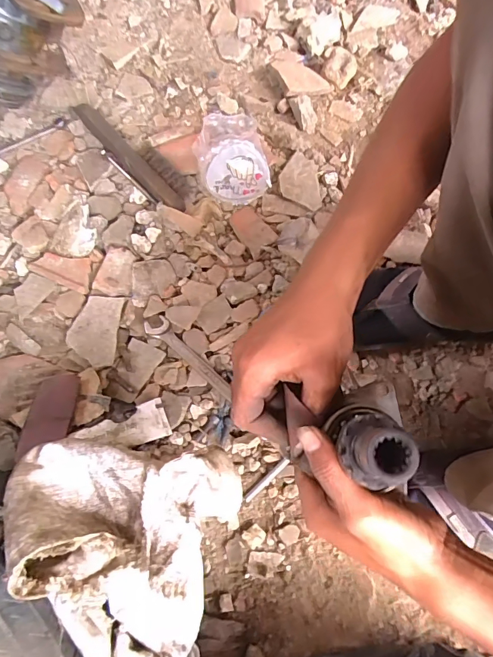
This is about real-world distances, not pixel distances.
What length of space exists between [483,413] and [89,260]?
0.55m

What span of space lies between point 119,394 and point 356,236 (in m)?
0.35

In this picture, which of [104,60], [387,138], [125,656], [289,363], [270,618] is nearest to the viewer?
[289,363]

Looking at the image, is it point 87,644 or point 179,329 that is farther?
point 179,329

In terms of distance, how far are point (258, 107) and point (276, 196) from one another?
0.502 ft

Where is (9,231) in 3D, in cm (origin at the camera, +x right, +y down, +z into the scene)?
(-33.0, -13.5, 57.2)

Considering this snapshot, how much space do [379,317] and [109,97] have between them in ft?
1.75

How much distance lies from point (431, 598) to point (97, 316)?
449 millimetres

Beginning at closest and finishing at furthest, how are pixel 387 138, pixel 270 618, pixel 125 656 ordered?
pixel 387 138, pixel 125 656, pixel 270 618

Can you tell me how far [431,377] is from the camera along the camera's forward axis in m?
0.53

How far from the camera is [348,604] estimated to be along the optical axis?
0.44 meters

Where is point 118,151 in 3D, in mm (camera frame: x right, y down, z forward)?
(-181, -250, 581)

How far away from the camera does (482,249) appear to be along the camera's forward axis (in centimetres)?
32.8

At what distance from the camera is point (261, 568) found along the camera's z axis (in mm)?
454

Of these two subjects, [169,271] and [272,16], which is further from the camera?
[272,16]

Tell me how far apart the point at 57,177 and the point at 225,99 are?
0.28 meters

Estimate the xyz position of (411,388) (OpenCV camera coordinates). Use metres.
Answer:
(0.207, 0.075, 0.518)

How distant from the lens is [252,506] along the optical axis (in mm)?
478

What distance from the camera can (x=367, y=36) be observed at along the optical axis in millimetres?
694

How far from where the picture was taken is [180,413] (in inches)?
19.62

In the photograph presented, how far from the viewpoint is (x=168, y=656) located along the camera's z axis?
1.144 feet

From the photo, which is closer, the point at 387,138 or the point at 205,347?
the point at 387,138

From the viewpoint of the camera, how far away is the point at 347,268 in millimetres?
286
